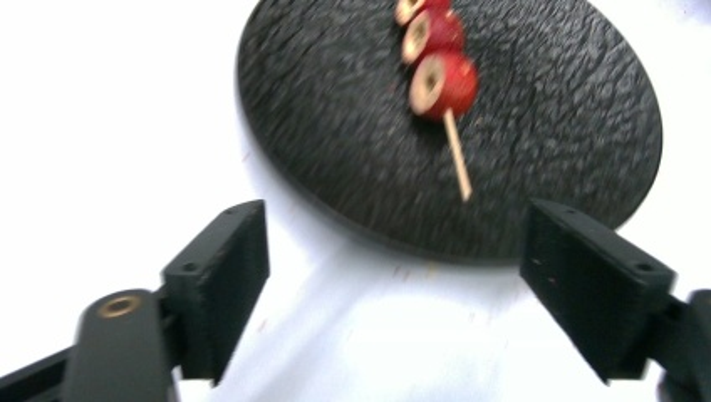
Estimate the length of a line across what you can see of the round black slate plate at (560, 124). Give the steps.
Real span ≈ 19.0 cm
Edges: (254, 130), (661, 130)
Span in the image = 661 − 254 = 407 px
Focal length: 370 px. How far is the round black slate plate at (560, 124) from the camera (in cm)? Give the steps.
Depth = focal length × real span / span in the image = 370 × 19.0 / 407 = 17.3 cm
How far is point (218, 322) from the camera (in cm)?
7.0
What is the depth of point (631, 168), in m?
0.164
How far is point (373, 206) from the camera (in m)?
0.145
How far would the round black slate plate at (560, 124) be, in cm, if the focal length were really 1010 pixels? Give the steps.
Depth = focal length × real span / span in the image = 1010 × 19.0 / 407 = 47.1 cm
